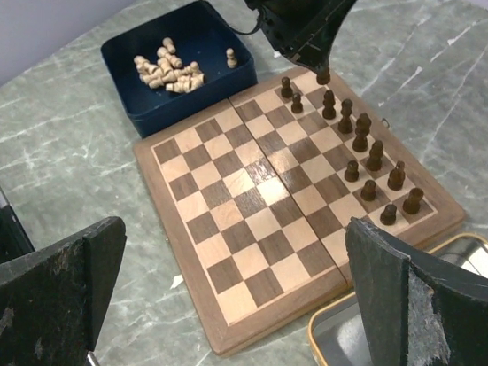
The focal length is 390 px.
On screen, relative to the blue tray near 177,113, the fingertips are lower.
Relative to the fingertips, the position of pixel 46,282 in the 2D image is lower.
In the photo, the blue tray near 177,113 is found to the left of the gripper.
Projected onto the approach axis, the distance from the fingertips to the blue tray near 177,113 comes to 31.2 centimetres.
